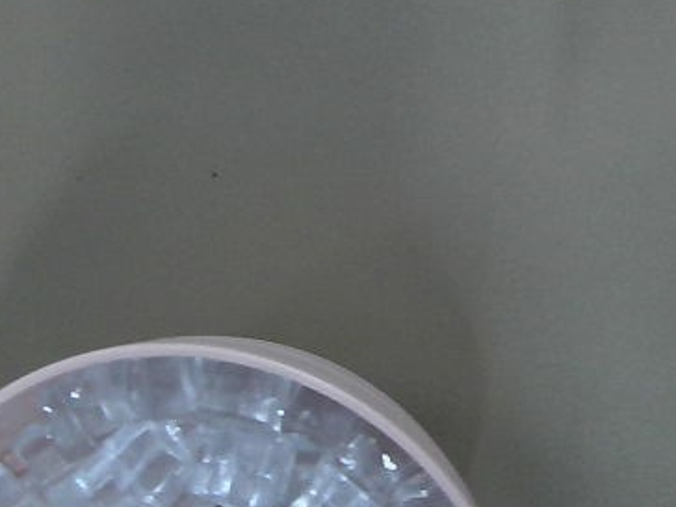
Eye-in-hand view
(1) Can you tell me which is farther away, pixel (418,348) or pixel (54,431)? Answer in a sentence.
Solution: From the camera's viewpoint, the farther of pixel (418,348) and pixel (54,431) is pixel (418,348).
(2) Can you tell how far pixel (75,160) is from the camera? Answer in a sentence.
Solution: The depth of pixel (75,160) is 0.342 meters.
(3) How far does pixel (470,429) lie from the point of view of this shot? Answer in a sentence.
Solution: The picture puts pixel (470,429) at a depth of 0.333 meters.
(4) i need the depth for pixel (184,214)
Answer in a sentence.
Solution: In this image, the depth of pixel (184,214) is roughly 0.338 meters.
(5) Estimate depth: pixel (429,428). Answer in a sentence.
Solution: The camera's distance to pixel (429,428) comes out to 0.336 meters.
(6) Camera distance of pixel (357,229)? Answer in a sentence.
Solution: Pixel (357,229) appears at a camera distance of 0.327 meters.
